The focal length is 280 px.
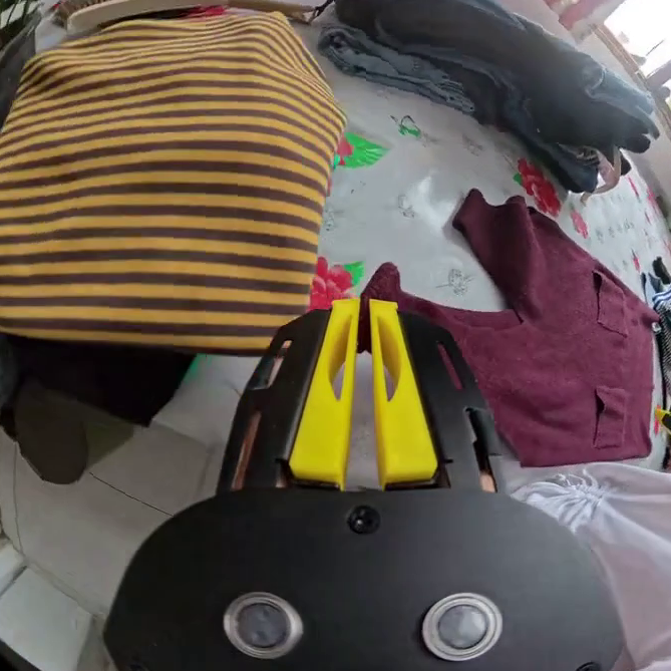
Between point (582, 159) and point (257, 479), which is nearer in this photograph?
point (257, 479)

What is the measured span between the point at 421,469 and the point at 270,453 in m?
0.038

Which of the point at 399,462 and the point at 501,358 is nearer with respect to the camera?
the point at 399,462

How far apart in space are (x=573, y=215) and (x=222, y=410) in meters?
0.803

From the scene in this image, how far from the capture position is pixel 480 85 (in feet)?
1.170

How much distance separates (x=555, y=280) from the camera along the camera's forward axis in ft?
1.289

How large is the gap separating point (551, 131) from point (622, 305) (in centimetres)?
48.2

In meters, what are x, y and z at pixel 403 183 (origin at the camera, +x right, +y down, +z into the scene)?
(0.091, -0.209, 0.343)

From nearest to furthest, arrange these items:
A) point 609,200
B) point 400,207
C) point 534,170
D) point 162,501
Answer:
point 162,501 → point 400,207 → point 534,170 → point 609,200

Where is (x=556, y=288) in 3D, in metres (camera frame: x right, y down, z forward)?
(0.385, -0.073, 0.392)

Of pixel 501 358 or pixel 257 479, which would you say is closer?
pixel 257 479

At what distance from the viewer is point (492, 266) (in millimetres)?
362

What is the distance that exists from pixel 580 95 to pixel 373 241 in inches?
19.57

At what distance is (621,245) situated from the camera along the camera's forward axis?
0.577 metres

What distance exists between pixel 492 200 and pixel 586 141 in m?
0.294

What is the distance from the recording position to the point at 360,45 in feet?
1.041

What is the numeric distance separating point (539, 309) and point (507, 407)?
0.164 meters

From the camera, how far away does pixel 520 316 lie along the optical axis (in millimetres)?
364

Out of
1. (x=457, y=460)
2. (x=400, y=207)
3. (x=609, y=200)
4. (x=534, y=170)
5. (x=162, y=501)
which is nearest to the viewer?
(x=457, y=460)

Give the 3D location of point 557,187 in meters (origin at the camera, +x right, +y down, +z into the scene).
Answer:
(0.530, -0.348, 0.479)

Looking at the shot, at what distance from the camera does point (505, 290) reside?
368 mm

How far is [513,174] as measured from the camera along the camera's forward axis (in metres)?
0.427

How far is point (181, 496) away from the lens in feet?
0.778
